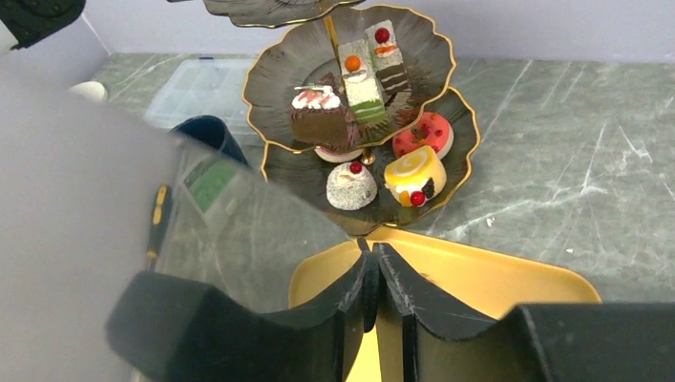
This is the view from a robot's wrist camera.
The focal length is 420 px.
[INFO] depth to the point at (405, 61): 38.1 cm
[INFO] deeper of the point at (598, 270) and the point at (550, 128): The point at (550, 128)
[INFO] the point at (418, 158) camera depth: 42.7 cm
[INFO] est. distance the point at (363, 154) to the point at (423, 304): 37.3 cm
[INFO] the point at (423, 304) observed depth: 8.9 cm
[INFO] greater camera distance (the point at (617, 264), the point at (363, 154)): The point at (363, 154)
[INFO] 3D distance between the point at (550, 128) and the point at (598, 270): 17.6 cm
